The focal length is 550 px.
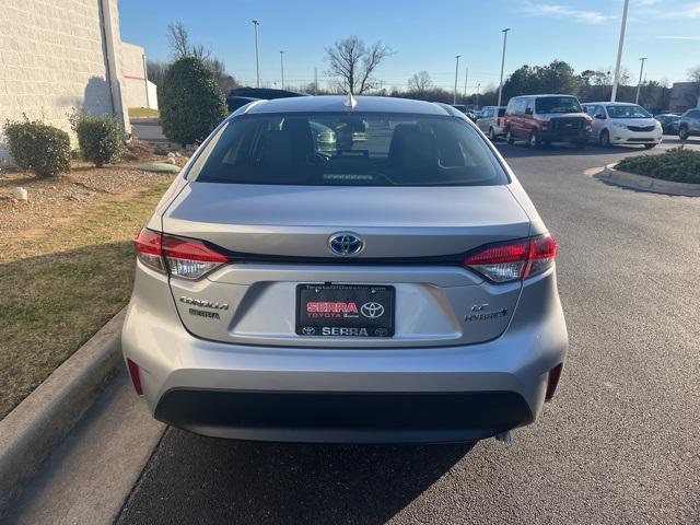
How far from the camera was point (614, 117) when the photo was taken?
71.1ft

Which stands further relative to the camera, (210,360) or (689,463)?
(689,463)

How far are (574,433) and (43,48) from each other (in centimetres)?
1263

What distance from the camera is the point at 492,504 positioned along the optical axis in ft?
8.06

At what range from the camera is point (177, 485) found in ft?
8.38

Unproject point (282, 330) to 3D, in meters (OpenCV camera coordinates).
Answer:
(-0.26, 0.26, 2.12)

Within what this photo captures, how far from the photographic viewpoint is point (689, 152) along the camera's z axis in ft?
43.2

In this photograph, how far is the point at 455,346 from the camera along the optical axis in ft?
7.02

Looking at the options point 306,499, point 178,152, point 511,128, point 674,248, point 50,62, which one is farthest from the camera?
point 511,128

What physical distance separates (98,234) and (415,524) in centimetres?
535

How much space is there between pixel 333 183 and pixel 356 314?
0.69 m

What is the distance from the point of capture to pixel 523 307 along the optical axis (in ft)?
7.27

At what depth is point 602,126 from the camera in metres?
22.2

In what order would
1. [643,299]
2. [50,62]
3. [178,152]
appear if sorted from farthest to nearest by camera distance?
[178,152] → [50,62] → [643,299]

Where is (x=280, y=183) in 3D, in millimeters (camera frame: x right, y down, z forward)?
(-318, -363, 2516)

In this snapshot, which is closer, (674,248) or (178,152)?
(674,248)

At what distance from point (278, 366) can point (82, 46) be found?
1376 centimetres

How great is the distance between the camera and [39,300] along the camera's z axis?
431cm

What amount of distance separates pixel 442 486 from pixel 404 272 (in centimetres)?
115

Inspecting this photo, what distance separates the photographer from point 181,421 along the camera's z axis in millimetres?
2264

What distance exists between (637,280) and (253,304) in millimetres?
4803

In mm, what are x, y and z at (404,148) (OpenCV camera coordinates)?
(289, -610, 2934)
